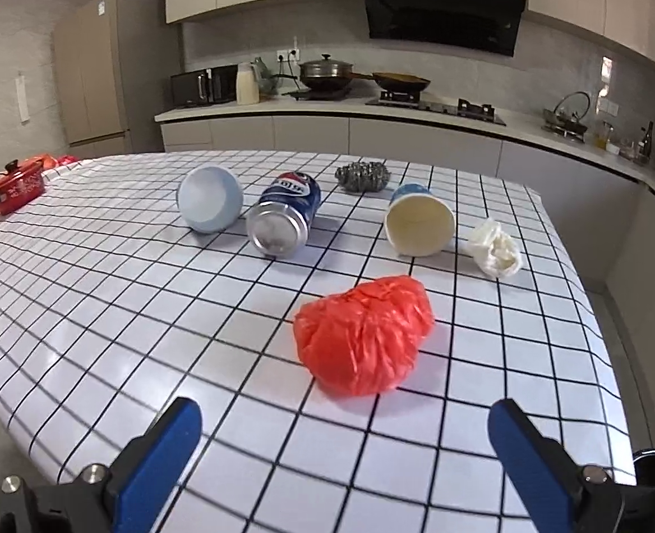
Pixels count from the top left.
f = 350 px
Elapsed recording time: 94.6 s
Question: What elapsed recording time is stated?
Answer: The stated elapsed recording time is 94.6 s.

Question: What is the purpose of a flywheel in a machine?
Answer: A flywheel stores rotational energy and helps to keep the machine's speed steady.

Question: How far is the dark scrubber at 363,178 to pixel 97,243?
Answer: approx. 39.1 centimetres

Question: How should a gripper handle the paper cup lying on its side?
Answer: It should close gently around the cup's sides, as firm pressure could crush the paper.

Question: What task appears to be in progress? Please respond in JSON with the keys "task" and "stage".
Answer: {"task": "picking up discarded items from a table", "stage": "nothing grasped yet"}

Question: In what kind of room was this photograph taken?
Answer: The photograph was taken in a kitchen.

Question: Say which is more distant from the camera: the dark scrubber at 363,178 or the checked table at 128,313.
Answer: the dark scrubber

